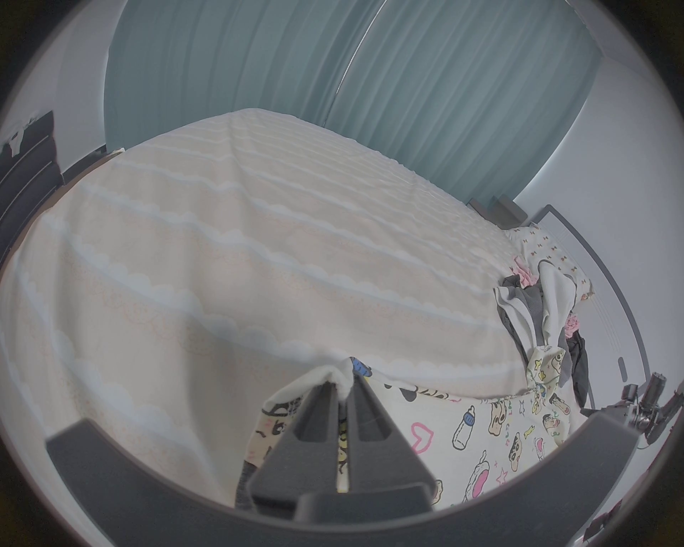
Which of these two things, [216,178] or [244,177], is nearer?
[216,178]

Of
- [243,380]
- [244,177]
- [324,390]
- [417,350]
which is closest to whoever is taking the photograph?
[324,390]

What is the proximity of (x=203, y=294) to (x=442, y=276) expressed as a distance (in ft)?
0.998

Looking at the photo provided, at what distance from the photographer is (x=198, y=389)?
80 mm

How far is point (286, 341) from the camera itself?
12.3 cm

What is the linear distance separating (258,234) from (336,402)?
162mm

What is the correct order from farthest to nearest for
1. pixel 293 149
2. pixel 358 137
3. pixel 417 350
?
pixel 358 137
pixel 293 149
pixel 417 350

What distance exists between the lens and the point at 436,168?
105.9 centimetres

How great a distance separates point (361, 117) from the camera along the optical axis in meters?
0.820

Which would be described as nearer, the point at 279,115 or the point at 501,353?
the point at 501,353

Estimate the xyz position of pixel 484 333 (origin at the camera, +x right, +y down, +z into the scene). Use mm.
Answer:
(214, 90, 227)

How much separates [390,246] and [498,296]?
0.951 feet

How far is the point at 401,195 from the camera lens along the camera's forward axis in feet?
1.458

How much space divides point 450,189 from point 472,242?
966 mm

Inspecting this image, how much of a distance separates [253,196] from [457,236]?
0.494m

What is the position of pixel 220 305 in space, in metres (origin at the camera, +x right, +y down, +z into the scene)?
(-0.086, 0.023, 0.117)

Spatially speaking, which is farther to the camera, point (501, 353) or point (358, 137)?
point (358, 137)

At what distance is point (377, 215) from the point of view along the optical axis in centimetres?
30.5

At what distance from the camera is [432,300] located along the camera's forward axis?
0.221 m

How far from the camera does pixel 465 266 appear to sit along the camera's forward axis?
13.38 inches

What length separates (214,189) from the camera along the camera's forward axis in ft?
0.609

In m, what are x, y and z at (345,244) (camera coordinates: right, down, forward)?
(0.004, -0.035, 0.219)

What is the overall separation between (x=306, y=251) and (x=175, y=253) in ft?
0.398
